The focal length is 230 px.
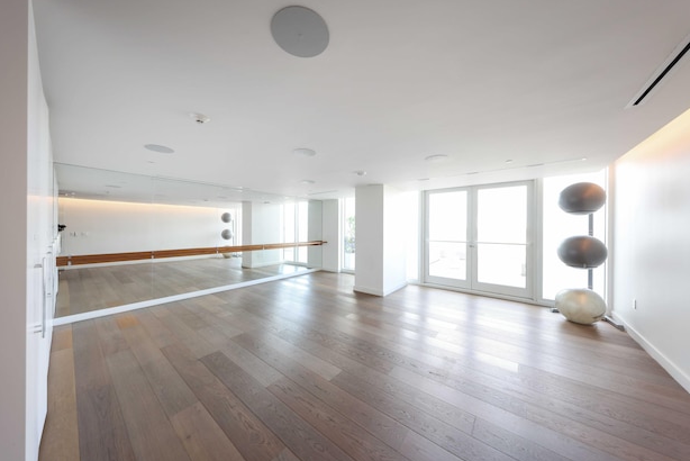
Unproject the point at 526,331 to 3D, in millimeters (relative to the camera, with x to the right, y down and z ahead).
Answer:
(2684, 1497, 3503)

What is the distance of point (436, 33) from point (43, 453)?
355cm

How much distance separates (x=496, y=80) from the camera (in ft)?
5.17

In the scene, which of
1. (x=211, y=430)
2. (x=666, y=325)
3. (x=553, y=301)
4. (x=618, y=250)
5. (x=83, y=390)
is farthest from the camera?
(x=553, y=301)

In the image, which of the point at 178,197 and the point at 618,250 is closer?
the point at 618,250

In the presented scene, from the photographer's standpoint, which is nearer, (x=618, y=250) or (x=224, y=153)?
(x=224, y=153)

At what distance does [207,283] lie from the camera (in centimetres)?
543

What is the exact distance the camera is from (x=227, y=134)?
245 cm

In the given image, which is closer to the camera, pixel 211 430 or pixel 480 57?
pixel 480 57

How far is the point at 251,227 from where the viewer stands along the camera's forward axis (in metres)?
6.44

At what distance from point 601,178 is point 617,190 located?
573 millimetres

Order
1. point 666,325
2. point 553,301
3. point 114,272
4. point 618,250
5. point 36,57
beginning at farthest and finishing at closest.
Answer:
point 114,272 → point 553,301 → point 618,250 → point 666,325 → point 36,57

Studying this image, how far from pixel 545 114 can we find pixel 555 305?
3.78m

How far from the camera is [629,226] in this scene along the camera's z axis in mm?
3487

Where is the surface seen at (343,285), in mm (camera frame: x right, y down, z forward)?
(-80, 1446, 6090)

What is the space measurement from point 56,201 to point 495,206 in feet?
28.3

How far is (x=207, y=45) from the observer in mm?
1256

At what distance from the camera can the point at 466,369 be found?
2.54 m

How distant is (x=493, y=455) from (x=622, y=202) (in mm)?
4385

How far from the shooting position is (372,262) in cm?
535

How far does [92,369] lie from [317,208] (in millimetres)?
6371

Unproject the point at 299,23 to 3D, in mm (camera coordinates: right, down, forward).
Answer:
(-233, -1032, 1123)

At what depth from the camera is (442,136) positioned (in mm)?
2525
